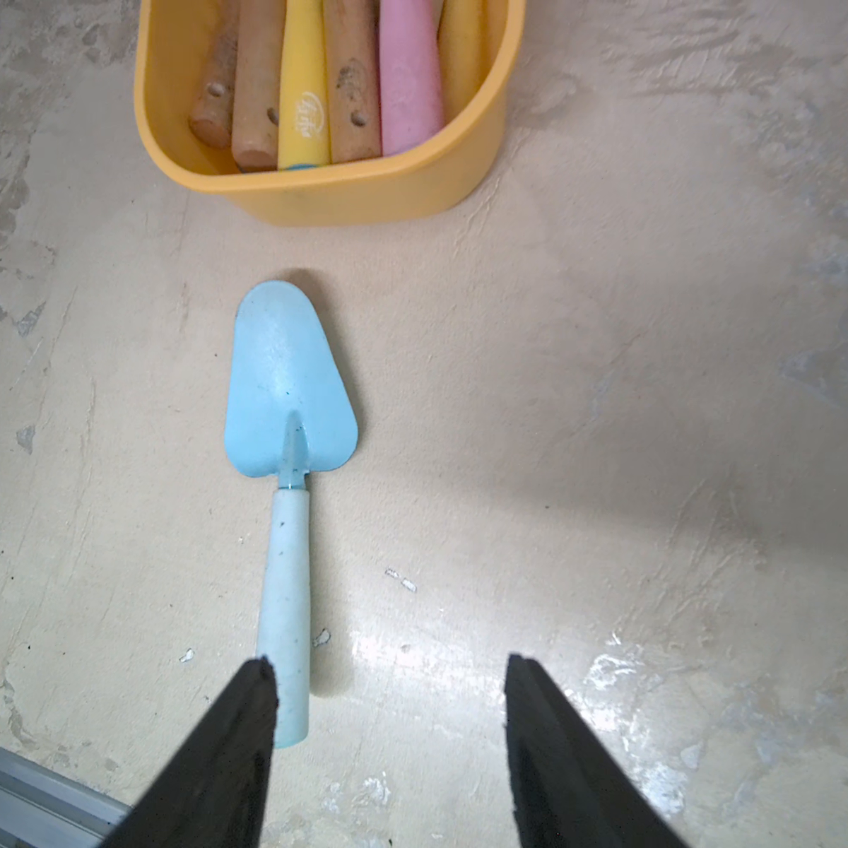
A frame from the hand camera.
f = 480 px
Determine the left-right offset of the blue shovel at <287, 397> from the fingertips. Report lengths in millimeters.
53 mm to the left.

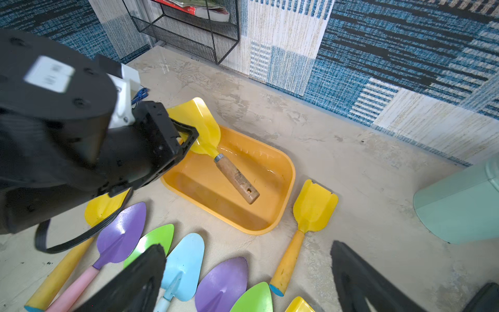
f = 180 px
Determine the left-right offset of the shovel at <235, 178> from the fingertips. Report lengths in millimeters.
19 mm to the left.

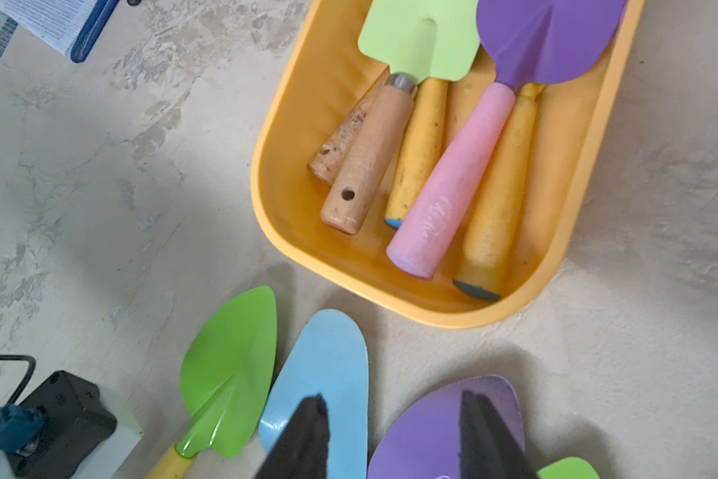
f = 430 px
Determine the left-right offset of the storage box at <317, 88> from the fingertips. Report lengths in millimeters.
45 mm to the left.

